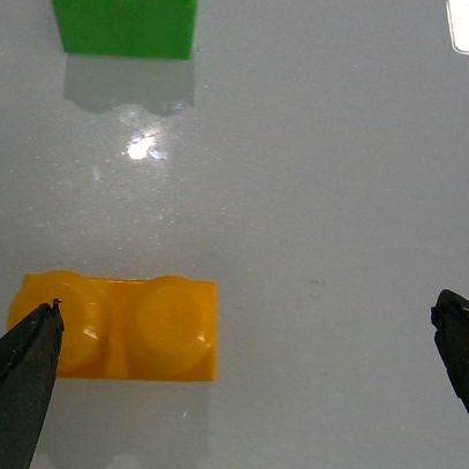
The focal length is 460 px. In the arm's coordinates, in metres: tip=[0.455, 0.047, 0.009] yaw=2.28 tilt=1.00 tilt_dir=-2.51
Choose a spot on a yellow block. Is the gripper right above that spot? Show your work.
Yellow block: pixel (119, 326)
Where the gripper would land: (210, 325)
Offset right in the image ≈ -0.026 m
Offset up in the image ≈ 0.000 m
Image right, in the arm's axes = (cos(yaw), sin(yaw)) = (cos(2.28), sin(2.28)) = (-0.651, 0.759)
Image up, in the arm's axes = (-sin(yaw), cos(yaw)) = (-0.759, -0.651)
Move = offset right × image right + offset up × image up = -0.026 × (-0.651, 0.759) + 0.000 × (-0.759, -0.651) = (0.017, -0.020) m
Target = tip + move = (0.455, 0.047) + (0.017, -0.020) = (0.472, 0.027) m
Length of the move = √(0.017² + (-0.020)²) = 0.026 m
Lined up (within 0.02 m)? 0.026 ≥ 0.02, so no
